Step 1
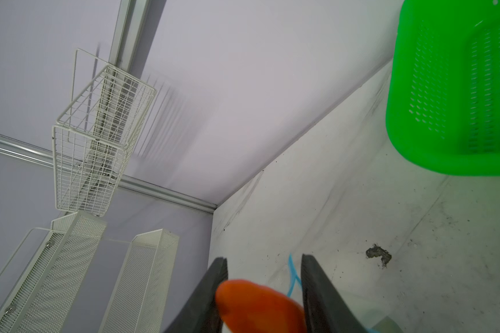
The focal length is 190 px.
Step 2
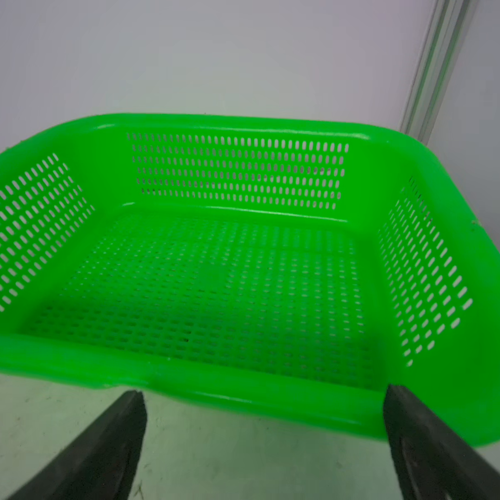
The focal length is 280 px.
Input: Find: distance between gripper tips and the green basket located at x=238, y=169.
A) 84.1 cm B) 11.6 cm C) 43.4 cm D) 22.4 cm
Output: D
